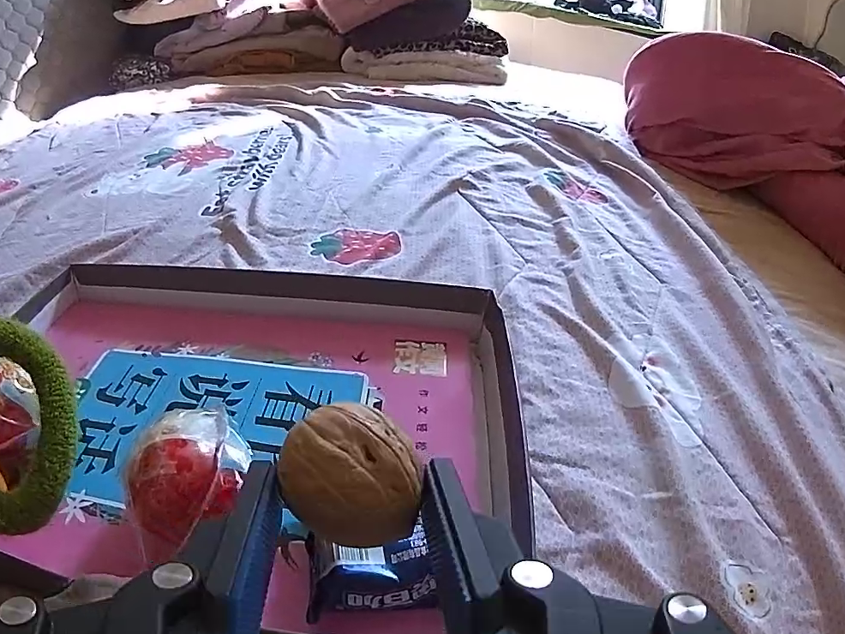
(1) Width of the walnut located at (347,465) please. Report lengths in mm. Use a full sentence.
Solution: The width of the walnut located at (347,465) is 30 mm.
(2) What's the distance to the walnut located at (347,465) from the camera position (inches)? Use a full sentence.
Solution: The walnut located at (347,465) sits 4.2 in from the camera.
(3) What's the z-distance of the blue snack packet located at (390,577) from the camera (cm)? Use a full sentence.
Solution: The depth of the blue snack packet located at (390,577) is 16.7 cm.
